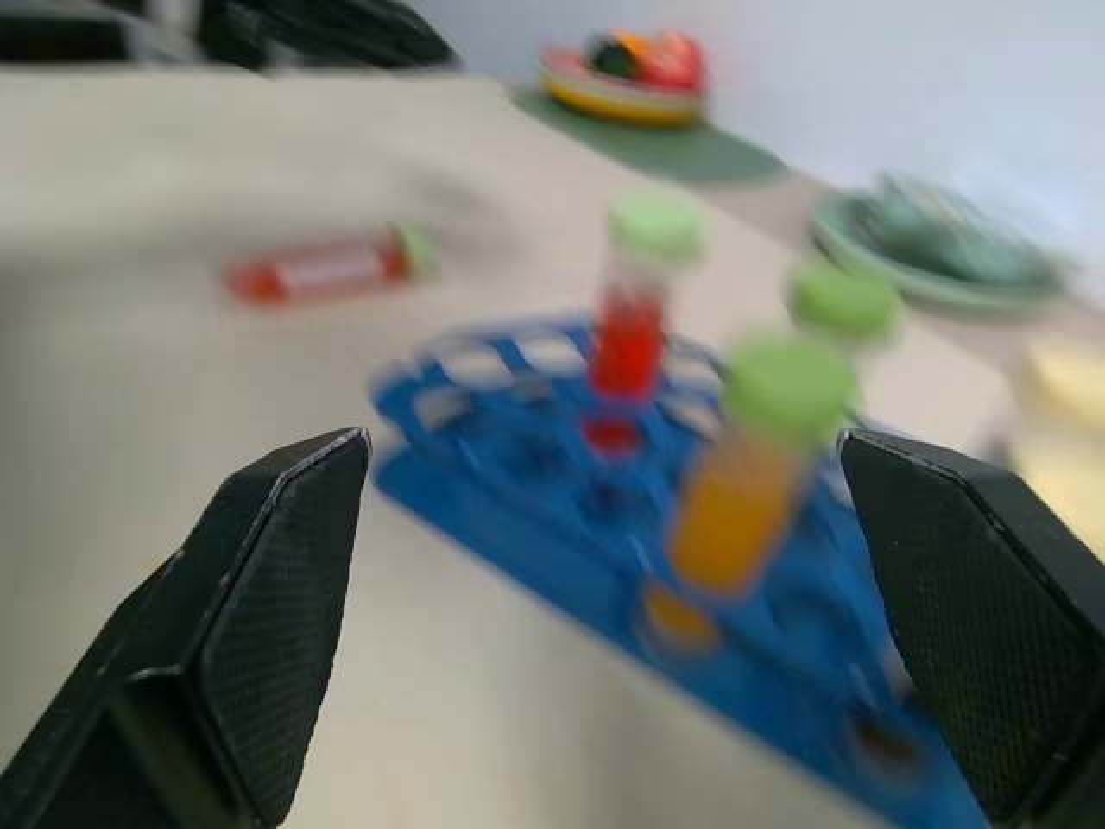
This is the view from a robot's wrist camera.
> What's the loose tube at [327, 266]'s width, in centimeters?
Best guess: 3.2 centimeters.
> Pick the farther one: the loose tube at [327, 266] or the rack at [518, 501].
The loose tube is further away.
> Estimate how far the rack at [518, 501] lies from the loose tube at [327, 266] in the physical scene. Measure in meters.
roughly 0.219 meters
